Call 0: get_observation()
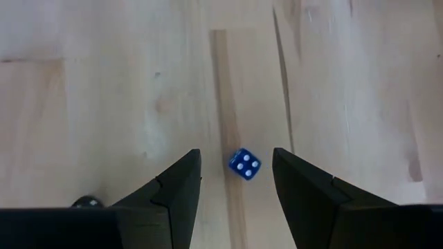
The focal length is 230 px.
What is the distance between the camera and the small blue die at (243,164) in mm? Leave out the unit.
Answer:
130
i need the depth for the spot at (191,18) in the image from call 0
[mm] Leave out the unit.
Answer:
144
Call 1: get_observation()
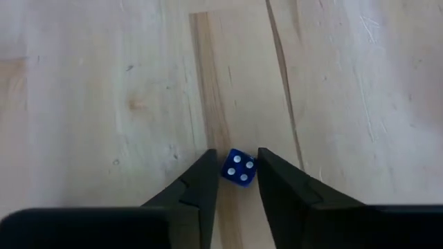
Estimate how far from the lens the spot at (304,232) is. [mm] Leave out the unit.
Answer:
61
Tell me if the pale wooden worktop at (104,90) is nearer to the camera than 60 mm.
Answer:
No
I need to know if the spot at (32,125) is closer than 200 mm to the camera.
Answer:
Yes
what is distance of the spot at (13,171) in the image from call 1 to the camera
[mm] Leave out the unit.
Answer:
104
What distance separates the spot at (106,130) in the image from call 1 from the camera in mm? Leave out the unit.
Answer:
108
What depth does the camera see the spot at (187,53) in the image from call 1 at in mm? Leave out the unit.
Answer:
115
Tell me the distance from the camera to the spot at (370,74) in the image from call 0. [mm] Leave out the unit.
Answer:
153
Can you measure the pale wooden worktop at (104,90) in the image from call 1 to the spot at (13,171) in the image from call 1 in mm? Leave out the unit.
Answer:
55
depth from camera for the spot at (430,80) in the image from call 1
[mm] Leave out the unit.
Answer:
116
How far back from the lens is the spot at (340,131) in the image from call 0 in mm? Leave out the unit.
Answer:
147
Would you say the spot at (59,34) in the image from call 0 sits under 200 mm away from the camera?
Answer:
Yes
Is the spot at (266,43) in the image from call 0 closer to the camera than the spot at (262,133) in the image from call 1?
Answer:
No
